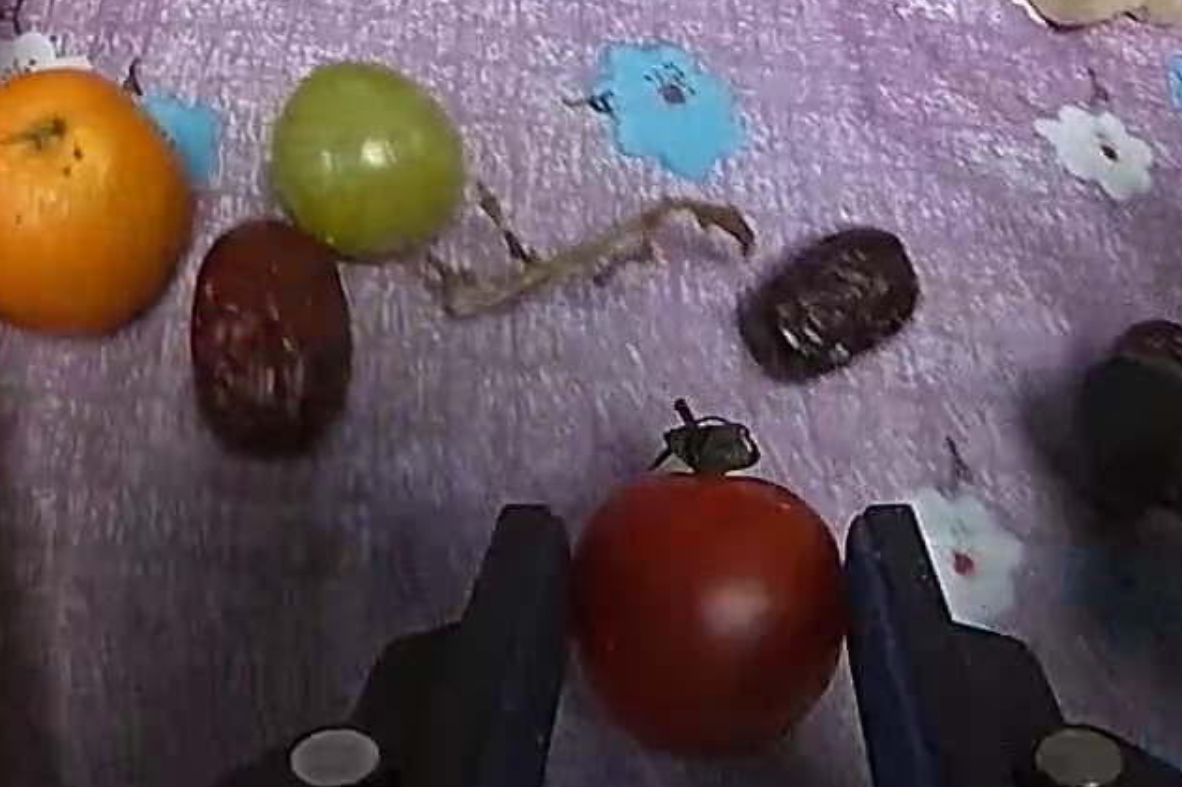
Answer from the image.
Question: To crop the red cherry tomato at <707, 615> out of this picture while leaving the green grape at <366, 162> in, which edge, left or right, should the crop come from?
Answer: Right

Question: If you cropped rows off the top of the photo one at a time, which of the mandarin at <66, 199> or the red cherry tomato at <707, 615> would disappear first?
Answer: The mandarin

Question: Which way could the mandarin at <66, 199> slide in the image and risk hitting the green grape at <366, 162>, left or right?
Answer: Right

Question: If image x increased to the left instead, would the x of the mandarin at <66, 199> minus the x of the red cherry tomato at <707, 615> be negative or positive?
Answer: Positive

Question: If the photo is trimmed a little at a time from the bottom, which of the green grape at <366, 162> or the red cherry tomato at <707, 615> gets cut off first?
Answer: The red cherry tomato

